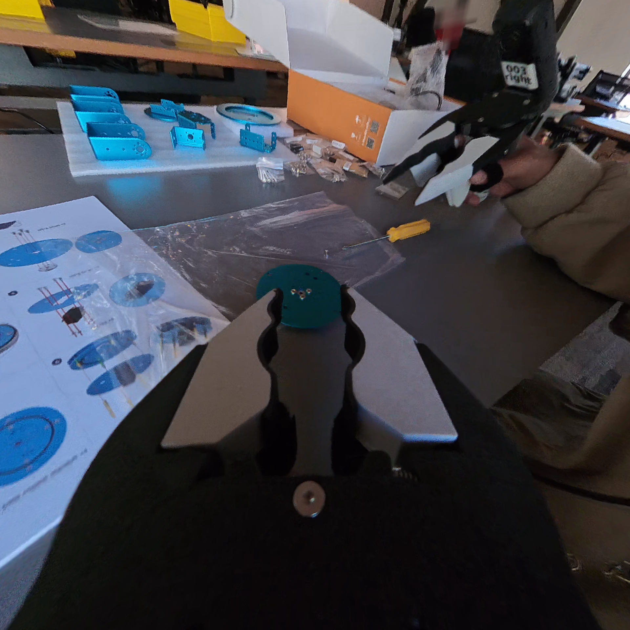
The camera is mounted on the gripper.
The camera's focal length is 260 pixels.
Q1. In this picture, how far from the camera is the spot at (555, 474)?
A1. I'd say 227 millimeters.

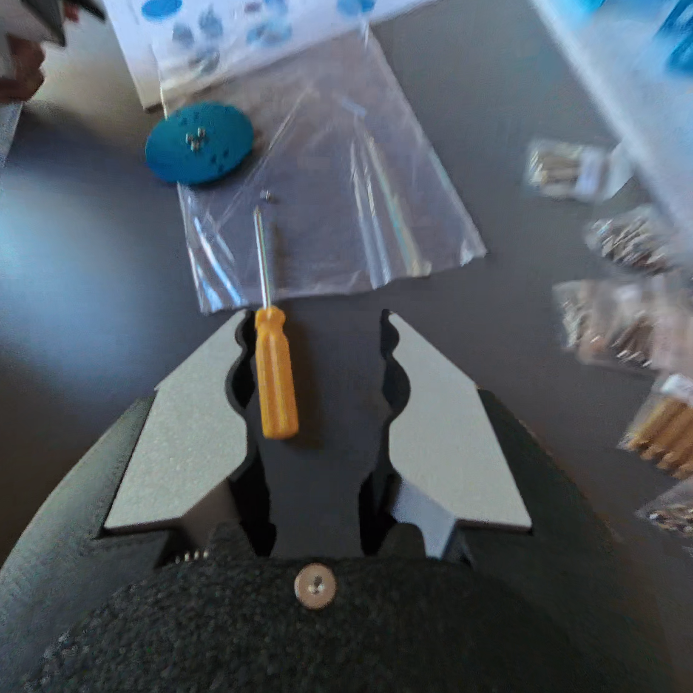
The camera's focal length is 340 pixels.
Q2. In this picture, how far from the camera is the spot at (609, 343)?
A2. I'd say 185 millimeters.

